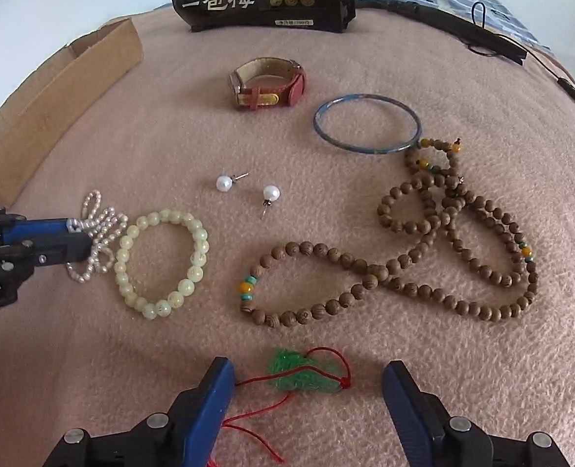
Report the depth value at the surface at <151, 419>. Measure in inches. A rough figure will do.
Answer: 3in
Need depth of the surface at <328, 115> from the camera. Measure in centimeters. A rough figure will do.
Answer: 20cm
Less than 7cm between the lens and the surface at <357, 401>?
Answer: no
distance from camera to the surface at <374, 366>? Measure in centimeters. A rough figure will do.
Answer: 11cm
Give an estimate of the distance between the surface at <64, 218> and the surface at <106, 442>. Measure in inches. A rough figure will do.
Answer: 7in
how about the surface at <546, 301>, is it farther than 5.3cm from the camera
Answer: yes
